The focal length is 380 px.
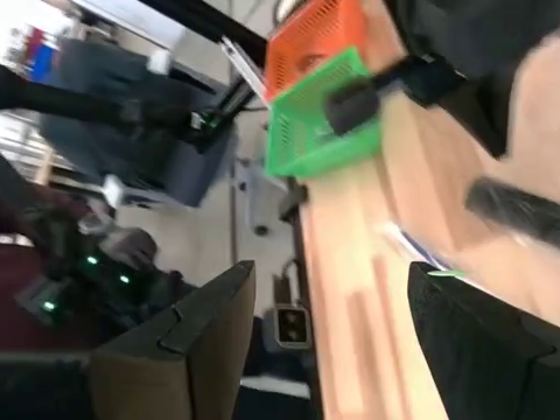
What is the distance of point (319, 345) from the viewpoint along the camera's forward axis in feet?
1.361

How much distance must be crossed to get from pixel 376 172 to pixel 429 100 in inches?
7.38

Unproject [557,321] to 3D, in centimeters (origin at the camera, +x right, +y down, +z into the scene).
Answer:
(18.7, 7.5, 24.5)

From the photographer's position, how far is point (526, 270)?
26.7cm

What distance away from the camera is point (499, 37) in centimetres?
17.0

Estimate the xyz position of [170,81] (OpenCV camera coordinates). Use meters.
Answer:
(-0.489, -0.581, 1.728)

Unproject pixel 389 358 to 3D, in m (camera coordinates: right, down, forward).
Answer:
(0.100, 0.136, 0.341)

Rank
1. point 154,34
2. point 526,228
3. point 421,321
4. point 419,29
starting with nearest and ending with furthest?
1. point 421,321
2. point 419,29
3. point 526,228
4. point 154,34

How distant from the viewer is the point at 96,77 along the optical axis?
5.480 ft

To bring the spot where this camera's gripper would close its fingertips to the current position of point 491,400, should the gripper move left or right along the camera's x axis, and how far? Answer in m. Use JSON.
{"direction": "right", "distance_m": 0.023}

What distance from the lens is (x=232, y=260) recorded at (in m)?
2.287

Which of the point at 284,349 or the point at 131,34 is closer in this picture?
the point at 284,349

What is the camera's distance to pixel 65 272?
45.5cm

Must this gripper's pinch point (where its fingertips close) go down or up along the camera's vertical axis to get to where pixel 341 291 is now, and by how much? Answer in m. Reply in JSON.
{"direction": "down", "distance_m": 0.069}

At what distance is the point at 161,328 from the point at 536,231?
29.0cm

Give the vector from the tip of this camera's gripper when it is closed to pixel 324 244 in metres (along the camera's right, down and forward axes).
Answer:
(0.039, 0.022, 0.340)

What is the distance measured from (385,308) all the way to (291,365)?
0.453 feet

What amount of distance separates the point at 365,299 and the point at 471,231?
0.126 m

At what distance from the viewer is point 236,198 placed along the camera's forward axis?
245.2cm

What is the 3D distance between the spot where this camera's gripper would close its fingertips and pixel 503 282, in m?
0.232

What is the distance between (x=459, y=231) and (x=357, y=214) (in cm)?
12.2

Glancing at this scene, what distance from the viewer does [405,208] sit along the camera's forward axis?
36.7 centimetres

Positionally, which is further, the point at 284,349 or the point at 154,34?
the point at 154,34

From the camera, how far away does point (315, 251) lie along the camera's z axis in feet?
1.505

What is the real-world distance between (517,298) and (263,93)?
43.7 cm

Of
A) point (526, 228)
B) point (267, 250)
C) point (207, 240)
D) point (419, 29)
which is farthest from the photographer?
point (207, 240)

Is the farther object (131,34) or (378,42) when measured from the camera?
(131,34)
